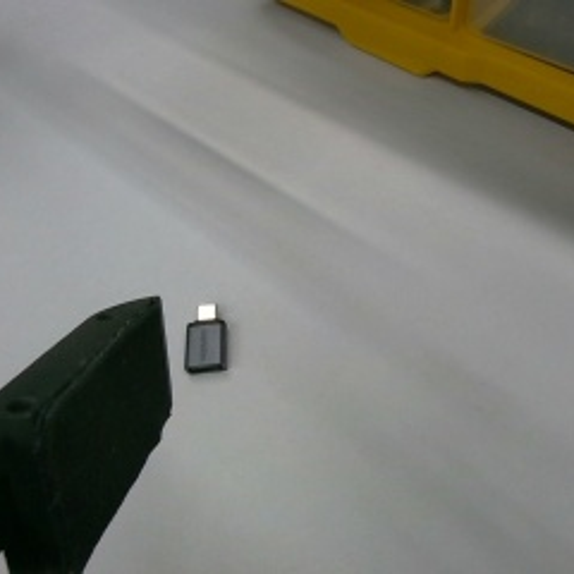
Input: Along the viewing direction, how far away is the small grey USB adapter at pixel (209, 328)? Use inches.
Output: ~7.5 in.
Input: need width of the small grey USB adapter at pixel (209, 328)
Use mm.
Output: ~14 mm.
